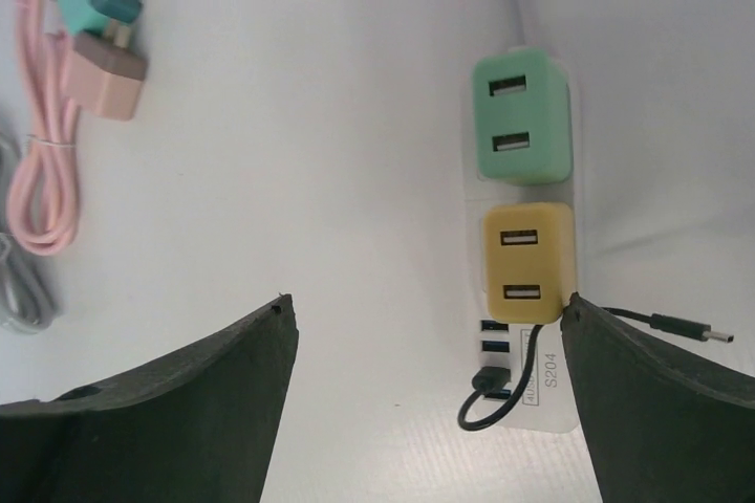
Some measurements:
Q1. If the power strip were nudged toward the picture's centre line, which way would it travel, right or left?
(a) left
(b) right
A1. (a)

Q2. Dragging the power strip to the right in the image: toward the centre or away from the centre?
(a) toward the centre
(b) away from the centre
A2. (b)

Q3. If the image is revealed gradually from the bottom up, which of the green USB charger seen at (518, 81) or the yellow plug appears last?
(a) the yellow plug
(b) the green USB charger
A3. (b)

